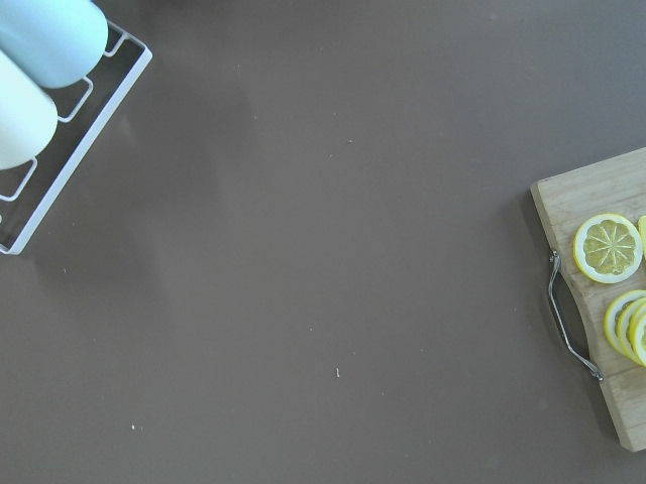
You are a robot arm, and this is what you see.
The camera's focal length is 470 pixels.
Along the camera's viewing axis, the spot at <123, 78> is 17.4 in out.
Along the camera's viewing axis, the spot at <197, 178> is 17.1 in out.
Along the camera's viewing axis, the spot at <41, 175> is 17.2 in out.
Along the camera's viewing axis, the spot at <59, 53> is 13.1 in out.
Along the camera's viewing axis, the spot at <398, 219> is 16.8 in out.
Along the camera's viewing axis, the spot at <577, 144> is 16.8 in out.
